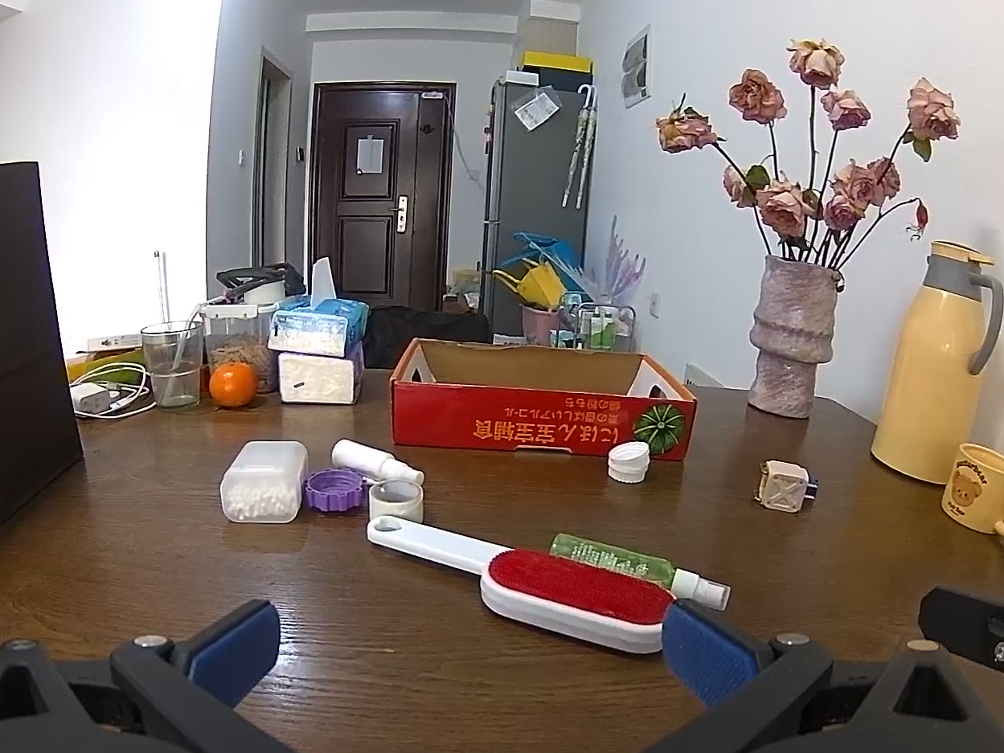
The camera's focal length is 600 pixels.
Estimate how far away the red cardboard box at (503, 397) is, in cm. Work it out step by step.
Actual span ≈ 32.4 cm
Endpoints: (391, 391), (695, 408)
Span in the image = √((695 − 391)² + (408 − 391)²) = 304 px
Depth = focal length × actual span / span in the image = 600 × 32.4 / 304 = 63.9 cm
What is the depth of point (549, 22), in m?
3.197
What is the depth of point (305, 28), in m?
3.755
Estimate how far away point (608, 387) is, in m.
0.839
